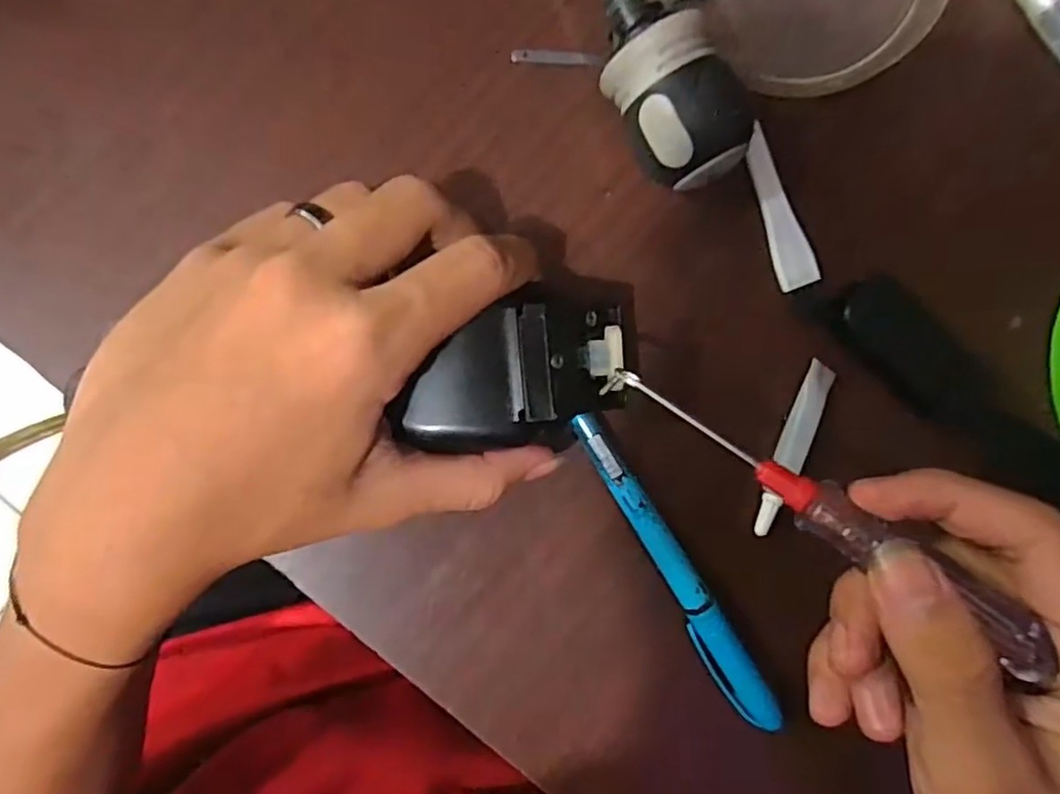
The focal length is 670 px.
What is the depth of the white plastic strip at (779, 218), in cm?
25.1
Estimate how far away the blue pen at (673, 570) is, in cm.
24.3
